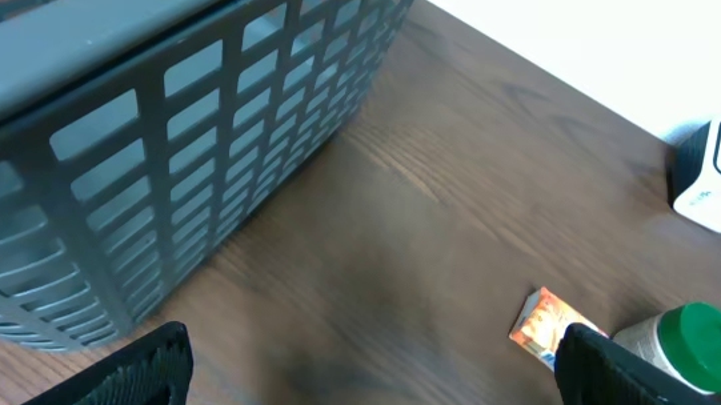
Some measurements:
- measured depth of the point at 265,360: 32 cm.
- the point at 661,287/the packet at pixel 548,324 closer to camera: The packet at pixel 548,324.
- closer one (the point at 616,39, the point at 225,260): The point at 225,260.
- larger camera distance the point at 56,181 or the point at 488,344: The point at 488,344.
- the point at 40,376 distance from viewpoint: 28 cm.
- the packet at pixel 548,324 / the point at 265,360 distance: 23 cm.
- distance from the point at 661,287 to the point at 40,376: 56 cm.
